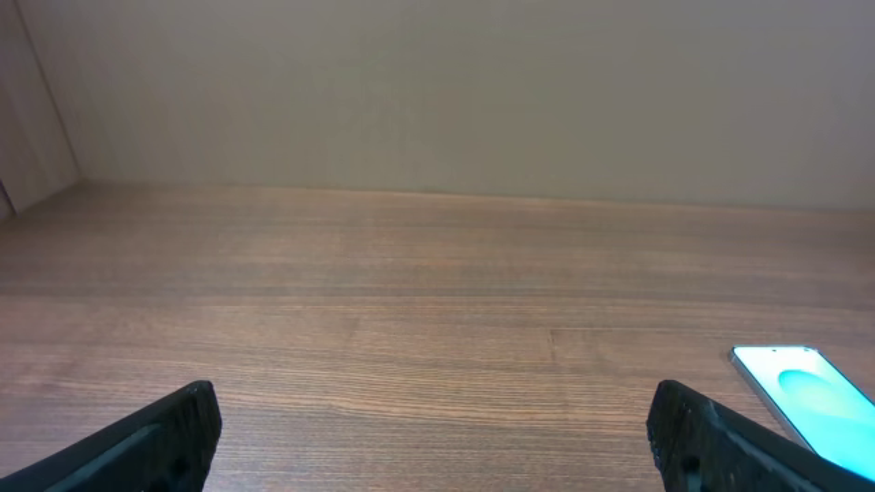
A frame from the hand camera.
In the gripper's forward direction, the gap from the tips to the phone measures 16 cm.
In end-effector coordinates, the vertical delta from the gripper's pointing axis to the phone is 16 cm down.
